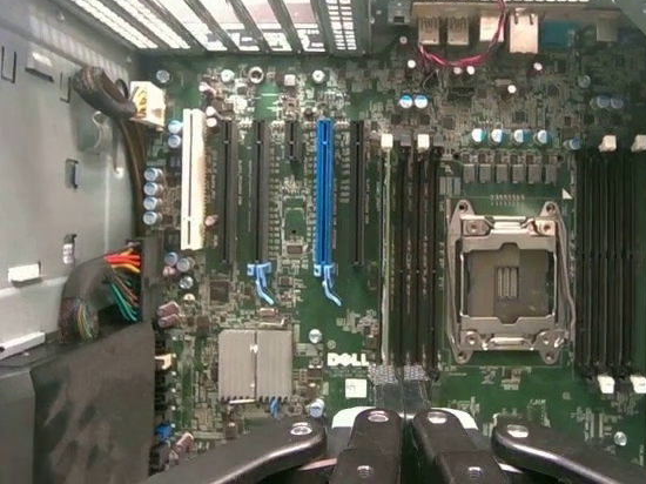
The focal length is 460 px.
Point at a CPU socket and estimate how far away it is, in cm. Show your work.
Location: (505, 307)
Edges: (506, 348), (508, 216)
Span in the image = sqrt((508 - 506)**2 + (348 - 216)**2) = 132 px
Real span ~ 8.3 cm
Distance from the camera = focal length * real span / span in the image = 460 * 8.3 / 132 = 28.9 cm
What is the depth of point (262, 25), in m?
0.252
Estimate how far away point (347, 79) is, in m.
0.296
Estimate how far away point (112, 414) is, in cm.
22.5
